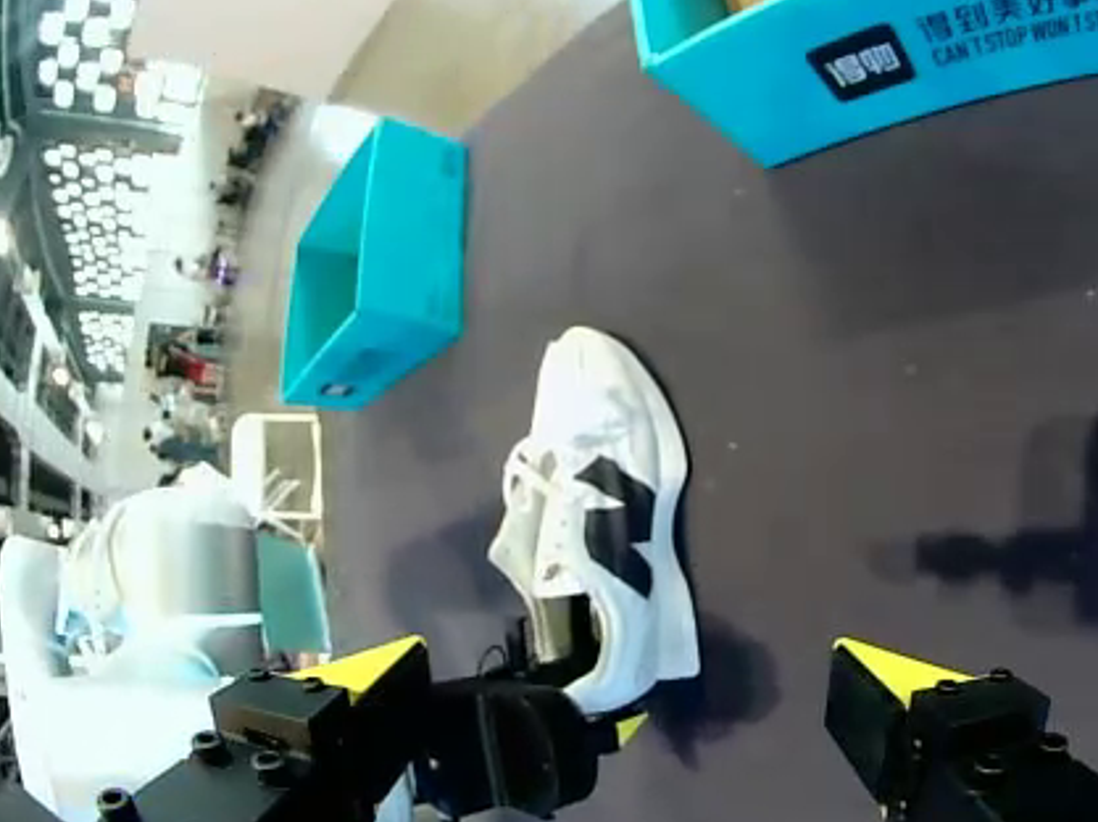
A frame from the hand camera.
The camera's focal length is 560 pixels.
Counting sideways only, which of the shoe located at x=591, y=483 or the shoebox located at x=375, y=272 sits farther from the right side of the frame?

The shoebox

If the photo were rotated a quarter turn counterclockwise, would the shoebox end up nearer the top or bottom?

Bottom

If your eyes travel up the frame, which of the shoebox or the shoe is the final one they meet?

The shoebox

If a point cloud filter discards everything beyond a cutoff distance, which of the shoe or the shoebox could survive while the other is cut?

The shoe

